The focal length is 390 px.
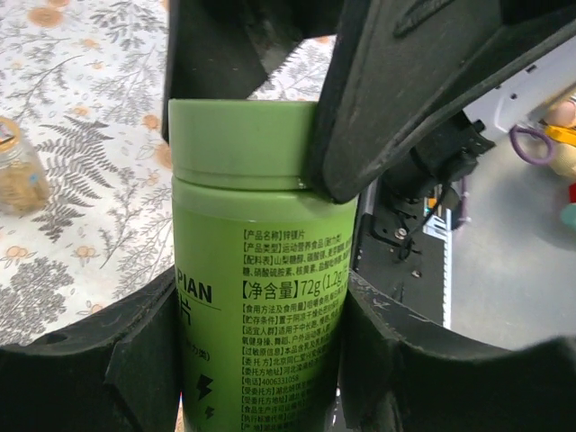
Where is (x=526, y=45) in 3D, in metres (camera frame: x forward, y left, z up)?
(0.092, -0.054, 0.039)

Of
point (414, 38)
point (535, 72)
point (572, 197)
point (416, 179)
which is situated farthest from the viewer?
point (572, 197)

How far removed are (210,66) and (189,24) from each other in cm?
1.6

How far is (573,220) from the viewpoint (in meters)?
0.60

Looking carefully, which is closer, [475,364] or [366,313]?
[475,364]

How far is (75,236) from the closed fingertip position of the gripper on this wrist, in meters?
0.30

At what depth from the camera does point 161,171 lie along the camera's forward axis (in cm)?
43.9

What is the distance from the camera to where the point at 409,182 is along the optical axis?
0.51 m

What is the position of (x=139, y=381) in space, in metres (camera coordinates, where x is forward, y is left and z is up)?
(0.081, 0.032, -0.036)

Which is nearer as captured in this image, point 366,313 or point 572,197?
point 366,313

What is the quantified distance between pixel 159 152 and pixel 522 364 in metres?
0.45

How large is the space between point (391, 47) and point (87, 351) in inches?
3.02

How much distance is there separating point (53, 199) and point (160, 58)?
250 millimetres

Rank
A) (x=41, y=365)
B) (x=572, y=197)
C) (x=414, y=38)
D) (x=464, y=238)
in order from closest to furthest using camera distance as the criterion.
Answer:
(x=41, y=365) < (x=414, y=38) < (x=464, y=238) < (x=572, y=197)

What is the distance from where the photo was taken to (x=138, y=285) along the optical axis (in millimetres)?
371

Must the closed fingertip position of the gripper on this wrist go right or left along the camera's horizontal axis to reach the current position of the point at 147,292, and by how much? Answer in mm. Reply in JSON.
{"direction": "left", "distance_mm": 28}

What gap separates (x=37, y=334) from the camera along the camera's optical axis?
322 mm

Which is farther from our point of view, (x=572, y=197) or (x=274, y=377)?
(x=572, y=197)

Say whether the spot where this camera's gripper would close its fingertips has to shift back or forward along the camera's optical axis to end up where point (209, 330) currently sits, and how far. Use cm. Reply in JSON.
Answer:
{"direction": "back", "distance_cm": 5.2}

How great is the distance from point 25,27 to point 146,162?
24.7cm

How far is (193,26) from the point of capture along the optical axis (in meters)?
0.14

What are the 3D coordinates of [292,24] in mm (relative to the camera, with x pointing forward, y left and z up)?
(165, -2, 81)

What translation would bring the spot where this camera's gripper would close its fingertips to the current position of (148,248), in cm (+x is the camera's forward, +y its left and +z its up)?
(24.3, 13.3, -1.4)

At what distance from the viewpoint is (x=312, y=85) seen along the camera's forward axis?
598 mm

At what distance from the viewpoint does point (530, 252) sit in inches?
22.86

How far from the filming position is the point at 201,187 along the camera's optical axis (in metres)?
0.09
